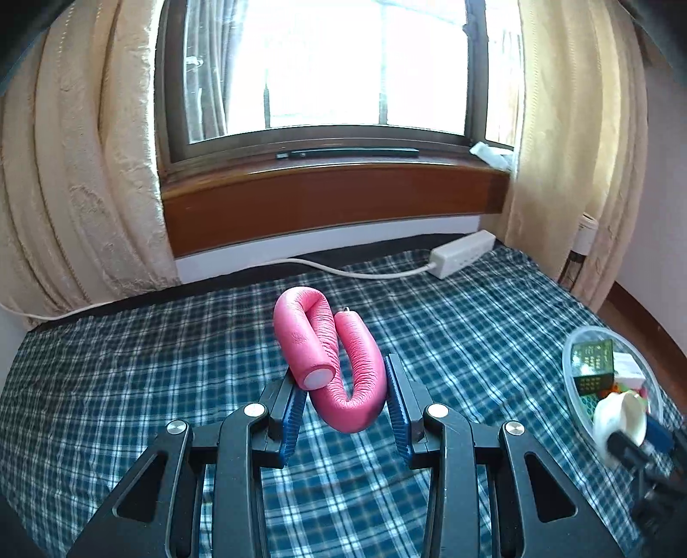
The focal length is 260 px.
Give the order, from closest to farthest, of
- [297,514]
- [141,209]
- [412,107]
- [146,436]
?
1. [297,514]
2. [146,436]
3. [141,209]
4. [412,107]

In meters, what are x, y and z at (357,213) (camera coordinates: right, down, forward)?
(0.022, -0.136, 0.453)

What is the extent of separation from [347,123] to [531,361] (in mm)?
542

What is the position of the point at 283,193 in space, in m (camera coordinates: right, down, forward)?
(-0.096, -0.152, 0.387)

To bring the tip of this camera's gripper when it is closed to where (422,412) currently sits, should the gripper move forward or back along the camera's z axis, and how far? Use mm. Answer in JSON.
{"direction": "back", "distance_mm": 53}

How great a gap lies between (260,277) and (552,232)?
0.646 m

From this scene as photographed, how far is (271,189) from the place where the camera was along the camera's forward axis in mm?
377

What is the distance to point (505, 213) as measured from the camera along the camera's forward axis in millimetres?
514

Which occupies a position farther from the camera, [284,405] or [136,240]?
[136,240]

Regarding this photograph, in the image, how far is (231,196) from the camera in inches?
14.20

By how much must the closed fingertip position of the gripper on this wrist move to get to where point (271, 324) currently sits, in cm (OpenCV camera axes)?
(-9.4, 0.9, 19.8)

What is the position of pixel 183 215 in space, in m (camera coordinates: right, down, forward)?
(-0.251, -0.118, 0.345)

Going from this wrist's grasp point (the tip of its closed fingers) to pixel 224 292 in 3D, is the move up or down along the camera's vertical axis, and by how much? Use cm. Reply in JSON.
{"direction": "up", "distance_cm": 3.3}

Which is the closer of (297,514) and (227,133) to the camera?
(297,514)

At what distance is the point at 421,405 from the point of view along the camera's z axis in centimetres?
8.1

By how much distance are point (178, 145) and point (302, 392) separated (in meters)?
0.503

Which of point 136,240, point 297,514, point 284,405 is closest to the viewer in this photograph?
point 284,405

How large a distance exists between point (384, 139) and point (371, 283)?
0.301 meters

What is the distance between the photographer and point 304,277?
420 mm

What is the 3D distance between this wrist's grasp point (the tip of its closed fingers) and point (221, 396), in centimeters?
18.5

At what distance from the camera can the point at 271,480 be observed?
0.176m

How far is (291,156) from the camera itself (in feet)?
1.369

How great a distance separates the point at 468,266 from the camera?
44.9 cm

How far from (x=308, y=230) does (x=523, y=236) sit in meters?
0.521

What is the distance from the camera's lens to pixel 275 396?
0.086 metres

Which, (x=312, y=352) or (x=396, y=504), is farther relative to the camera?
(x=396, y=504)

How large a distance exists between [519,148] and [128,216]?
705 millimetres
